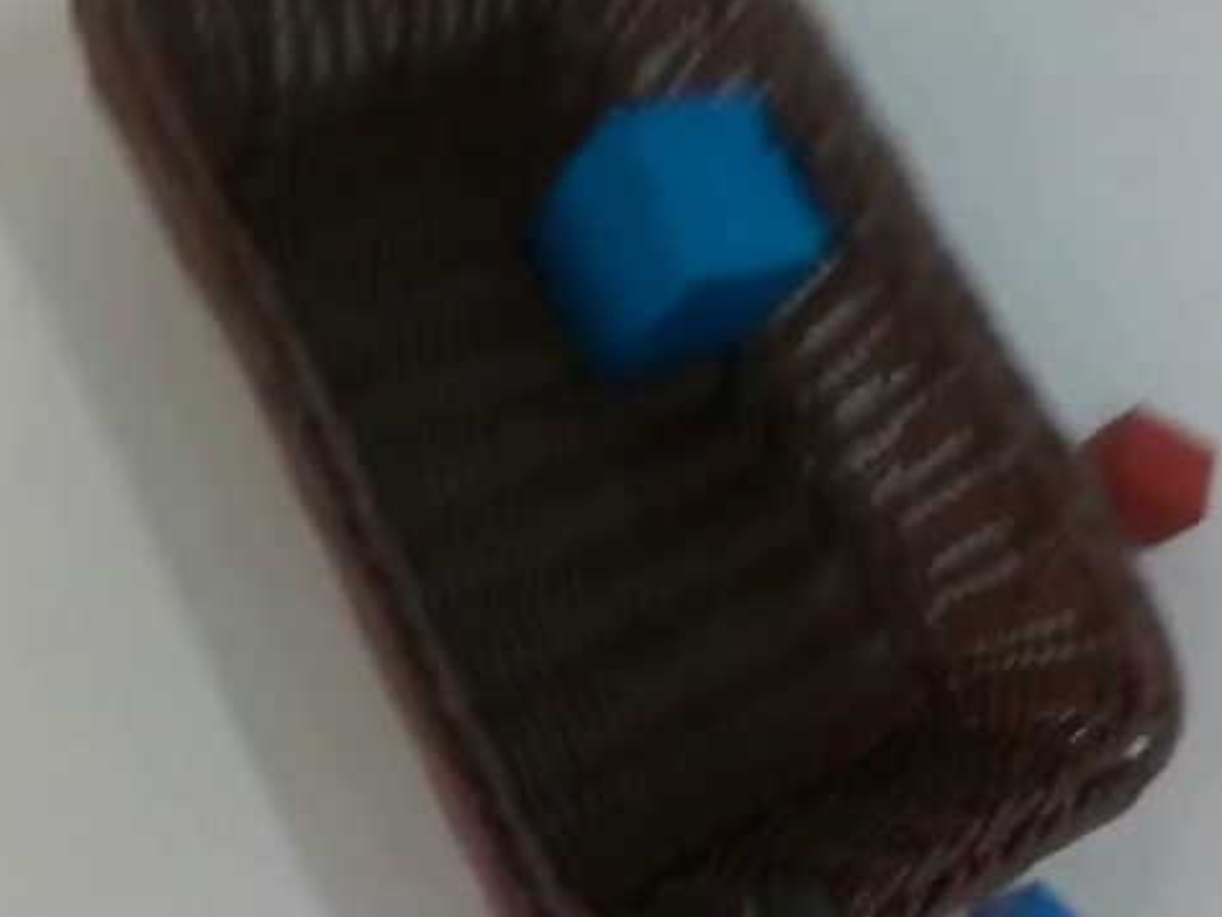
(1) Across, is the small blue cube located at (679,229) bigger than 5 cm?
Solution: Yes
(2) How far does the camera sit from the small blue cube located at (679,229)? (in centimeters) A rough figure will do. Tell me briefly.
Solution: The small blue cube located at (679,229) sits about 40 cm away.
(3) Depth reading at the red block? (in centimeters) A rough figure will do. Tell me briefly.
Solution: It's roughly 47 cm from the lens.
